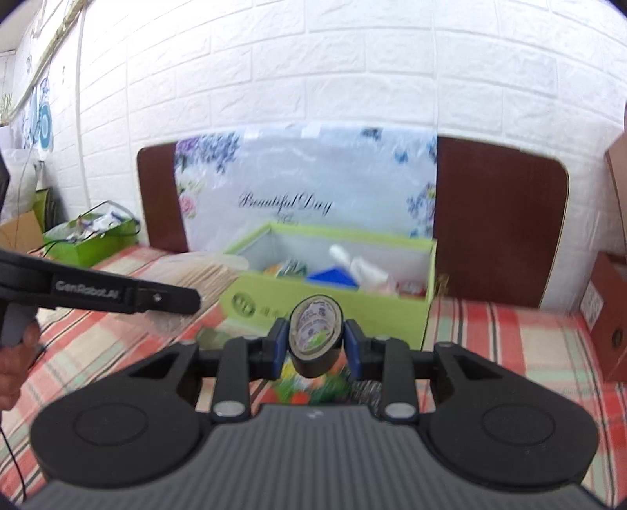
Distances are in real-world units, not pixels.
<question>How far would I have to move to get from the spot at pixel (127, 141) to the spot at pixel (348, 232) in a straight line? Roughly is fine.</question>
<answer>The spot at pixel (348, 232) lies at a distance from the spot at pixel (127, 141) of about 0.61 m.</answer>
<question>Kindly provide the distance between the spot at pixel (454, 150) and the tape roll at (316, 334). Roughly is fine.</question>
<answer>The spot at pixel (454, 150) and the tape roll at (316, 334) sit about 0.34 m from each other.</answer>
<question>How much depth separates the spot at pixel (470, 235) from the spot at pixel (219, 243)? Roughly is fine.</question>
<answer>The distance from the camera to the spot at pixel (219, 243) minus the distance to the spot at pixel (470, 235) comes out to 0.18 m.</answer>
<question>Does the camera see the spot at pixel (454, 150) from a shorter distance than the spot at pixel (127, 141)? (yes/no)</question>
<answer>yes</answer>
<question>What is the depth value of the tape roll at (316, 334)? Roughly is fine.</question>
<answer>The tape roll at (316, 334) lies at roughly 0.14 m from the camera.</answer>
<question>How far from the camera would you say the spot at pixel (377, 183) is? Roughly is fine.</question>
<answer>The z-distance from the camera to the spot at pixel (377, 183) is 0.41 m.</answer>
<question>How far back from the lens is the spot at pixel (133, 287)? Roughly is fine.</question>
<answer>The camera sees the spot at pixel (133, 287) at a depth of 0.11 m.</answer>
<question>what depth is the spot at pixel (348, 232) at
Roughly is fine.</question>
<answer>The distance from the camera to the spot at pixel (348, 232) comes out to 0.45 m.</answer>
